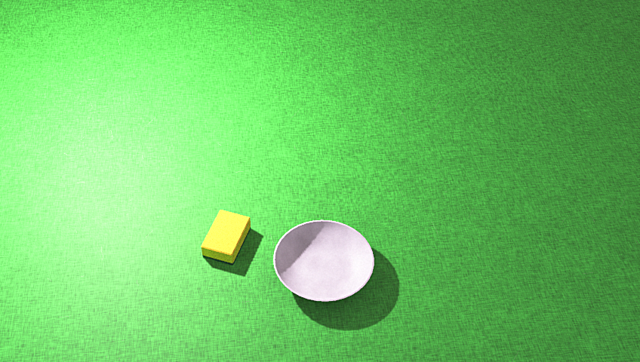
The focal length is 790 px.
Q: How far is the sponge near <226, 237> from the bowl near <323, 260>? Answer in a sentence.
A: The distance from the sponge near <226, 237> to the bowl near <323, 260> is 0.6 feet.
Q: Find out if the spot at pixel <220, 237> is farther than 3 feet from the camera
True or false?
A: true
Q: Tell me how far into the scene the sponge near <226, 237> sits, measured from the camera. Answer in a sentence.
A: The sponge near <226, 237> has a depth from the camera of 4.9 feet.
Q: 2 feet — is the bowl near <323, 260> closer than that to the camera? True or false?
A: false
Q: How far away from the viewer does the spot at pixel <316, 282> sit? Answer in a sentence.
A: From the lens, the spot at pixel <316, 282> is about 4.8 feet away.
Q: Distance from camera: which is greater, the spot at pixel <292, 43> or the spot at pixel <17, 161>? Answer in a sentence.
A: Between the spot at pixel <292, 43> and the spot at pixel <17, 161>, the object deeper in the scene is the spot at pixel <292, 43>.
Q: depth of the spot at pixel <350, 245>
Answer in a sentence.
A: The spot at pixel <350, 245> sits 4.9 feet from the camera.
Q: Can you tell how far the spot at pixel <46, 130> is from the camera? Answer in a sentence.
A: From where the picture was taken, the spot at pixel <46, 130> is about 5.6 feet away.
